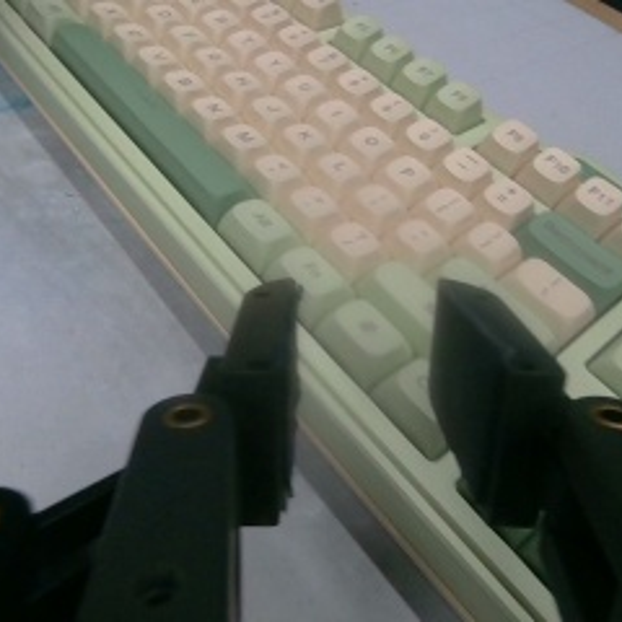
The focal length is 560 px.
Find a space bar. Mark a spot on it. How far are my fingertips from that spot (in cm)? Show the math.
Where the fingertips would meet: pixel (364, 354), depth ~ 11.2 cm
Space bar: pixel (193, 164), depth ~ 18.0 cm
Ahead = object depth - fingertip depth = 18.0 - 11.2 = 6.8 cm
Right of the fingertips ~ -4.9 cm
Down from the fingertips ~ -5.6 cm
Straight-line distance = sqrt(ahead**2 + right**2 + down**2) = sqrt(6.8**2 + (-4.9)**2 + (-5.6)**2) = 10.1 cm
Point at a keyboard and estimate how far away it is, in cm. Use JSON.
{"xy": [291, 151], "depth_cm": 19.3}
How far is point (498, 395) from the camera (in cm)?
7.9
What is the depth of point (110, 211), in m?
0.199
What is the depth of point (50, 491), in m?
0.137
